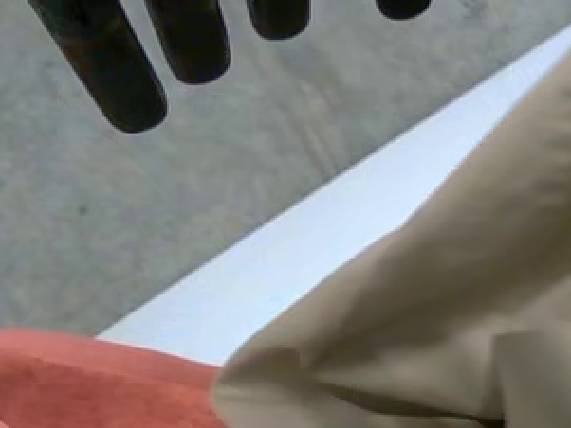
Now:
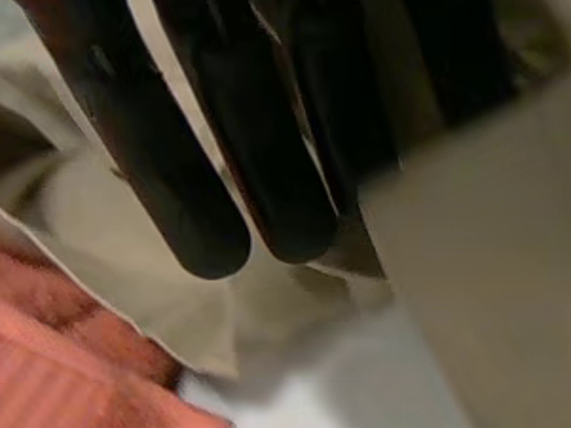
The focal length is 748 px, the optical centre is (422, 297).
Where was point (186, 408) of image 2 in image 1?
out of view
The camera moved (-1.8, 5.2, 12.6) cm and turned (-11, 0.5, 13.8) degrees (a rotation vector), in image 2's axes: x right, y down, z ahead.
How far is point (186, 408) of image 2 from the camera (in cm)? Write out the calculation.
Match in image 1: out of view, so can't triangulate
Estimated depth ≈ 21.7 cm
